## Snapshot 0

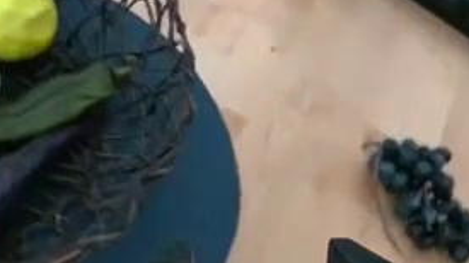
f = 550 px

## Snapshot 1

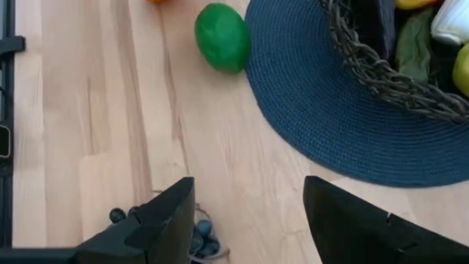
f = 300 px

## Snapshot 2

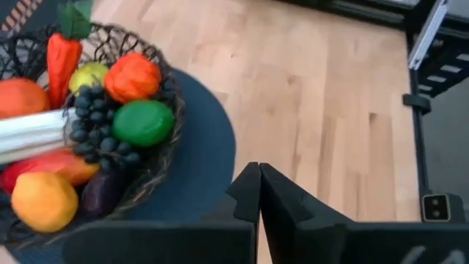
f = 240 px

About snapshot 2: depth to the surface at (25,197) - 257 mm
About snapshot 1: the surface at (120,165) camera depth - 361 mm
